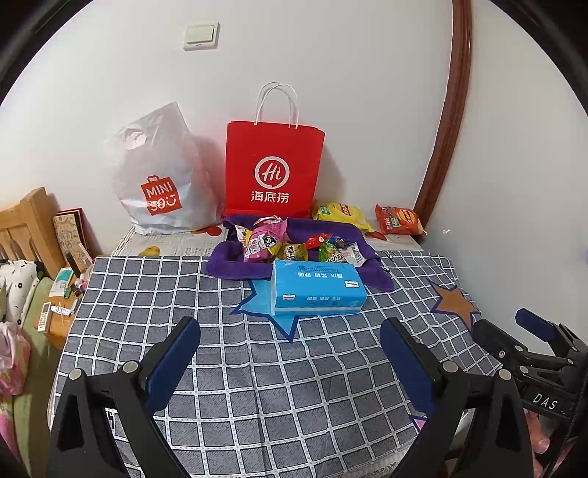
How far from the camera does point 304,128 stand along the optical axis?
1.722 ft

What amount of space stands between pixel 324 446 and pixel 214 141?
0.68 m

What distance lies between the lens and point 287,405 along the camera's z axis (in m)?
0.24

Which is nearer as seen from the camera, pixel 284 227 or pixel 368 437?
pixel 368 437

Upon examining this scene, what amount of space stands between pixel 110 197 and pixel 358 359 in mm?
807

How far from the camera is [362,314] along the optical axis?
0.39 meters

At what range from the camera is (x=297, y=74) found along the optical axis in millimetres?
448

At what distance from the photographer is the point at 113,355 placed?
0.24 meters

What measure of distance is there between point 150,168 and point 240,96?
0.29 m

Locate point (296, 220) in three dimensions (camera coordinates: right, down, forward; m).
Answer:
(0.017, -0.092, 0.591)

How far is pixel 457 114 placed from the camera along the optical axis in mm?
493

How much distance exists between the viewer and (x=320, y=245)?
0.49m

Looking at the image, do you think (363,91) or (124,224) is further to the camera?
(124,224)

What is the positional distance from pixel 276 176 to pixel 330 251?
226 millimetres

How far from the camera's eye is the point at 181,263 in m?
0.42

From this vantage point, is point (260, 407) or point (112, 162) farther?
point (112, 162)

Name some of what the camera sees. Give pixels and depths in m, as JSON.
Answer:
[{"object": "purple cloth", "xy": [235, 263], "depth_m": 0.408}, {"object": "white plastic shopping bag", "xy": [162, 177], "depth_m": 0.424}, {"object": "counter", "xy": [257, 386], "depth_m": 0.259}, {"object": "red paper bag", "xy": [274, 169], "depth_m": 0.515}, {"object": "blue tissue pack", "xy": [318, 285], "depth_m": 0.361}]

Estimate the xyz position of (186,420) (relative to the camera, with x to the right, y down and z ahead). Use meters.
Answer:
(-0.128, 0.205, 0.203)
